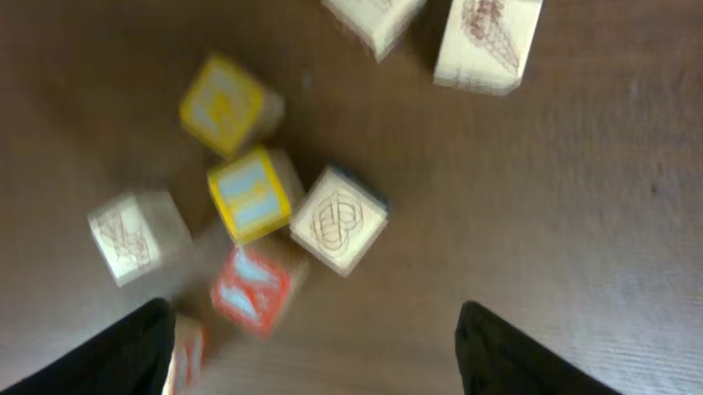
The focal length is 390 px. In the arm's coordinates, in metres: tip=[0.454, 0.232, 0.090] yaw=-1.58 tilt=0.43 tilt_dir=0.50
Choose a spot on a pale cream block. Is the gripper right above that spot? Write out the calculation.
Pale cream block: at (338, 220)
Going straight down, the gripper lands at: (350, 251)
Gap right in the picture: about -0.005 m
Gap up in the picture: about 0.013 m
Picture right, in the arm's axes = (cos(yaw), sin(yaw)) = (cos(-1.58), sin(-1.58)) = (-0.009, -1.000)
Picture up, in the arm's axes = (-sin(yaw), cos(yaw)) = (1.000, -0.009)
Move = gap right * picture right + gap up * picture up = -0.005 * (-0.009, -1.000) + 0.013 * (1.000, -0.009) = (0.013, 0.005) m
New position = tip + move = (0.454, 0.232) + (0.013, 0.005) = (0.467, 0.237) m
Distance to move = sqrt(0.013^2 + 0.005^2) = 0.014 m
Lined up (within 0.02 m)? 0.014 < 0.02, so yes
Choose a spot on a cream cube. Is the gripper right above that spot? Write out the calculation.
Cream cube: at (498, 6)
Going straight down, the gripper lands at: (350, 251)
Gap right in the picture: about 0.053 m
Gap up in the picture: about 0.095 m
Picture right, in the arm's axes = (cos(yaw), sin(yaw)) = (cos(-1.58), sin(-1.58)) = (-0.009, -1.000)
Picture up, in the arm's axes = (-sin(yaw), cos(yaw)) = (1.000, -0.009)
Move = gap right * picture right + gap up * picture up = 0.053 * (-0.009, -1.000) + 0.095 * (1.000, -0.009) = (0.095, -0.054) m
New position = tip + move = (0.454, 0.232) + (0.095, -0.054) = (0.549, 0.178) m
Distance to move = sqrt(0.095^2 + (-0.054)^2) = 0.109 m
Lined up (within 0.02 m)? 0.109 >= 0.02, so no
